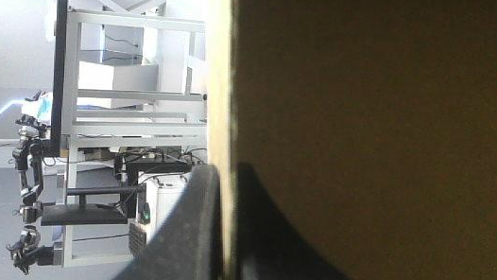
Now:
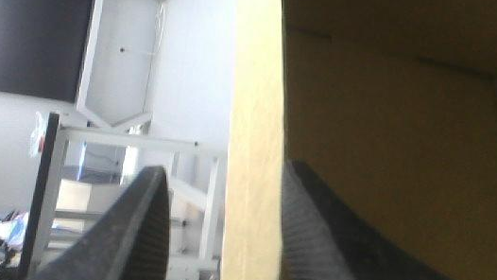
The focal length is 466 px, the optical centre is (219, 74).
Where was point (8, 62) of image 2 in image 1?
out of view
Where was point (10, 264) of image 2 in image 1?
[43, 137]
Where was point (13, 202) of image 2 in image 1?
[41, 86]
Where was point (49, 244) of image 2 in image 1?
[77, 119]
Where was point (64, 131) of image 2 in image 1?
[76, 14]
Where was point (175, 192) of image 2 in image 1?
[194, 71]
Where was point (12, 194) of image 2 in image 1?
[39, 79]
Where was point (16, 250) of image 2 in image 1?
[46, 125]
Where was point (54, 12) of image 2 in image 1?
out of view
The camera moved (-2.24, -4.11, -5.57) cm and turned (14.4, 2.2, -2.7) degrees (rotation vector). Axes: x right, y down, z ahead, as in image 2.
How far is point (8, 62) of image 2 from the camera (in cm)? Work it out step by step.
Same point in image 1: out of view, so can't triangulate
Depth by eye: about 521.2 cm
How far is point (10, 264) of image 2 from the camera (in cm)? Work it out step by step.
Same point in image 1: (43, 137)
Lens distortion: small
Corrected for the turn = (43, 137) rotated by (-14.4, -2.2, 2.7) degrees = (3, 255)
Parallax in y = 255 - 264 = -9 px, too small to triangulate
Depth by eye: about 228.1 cm
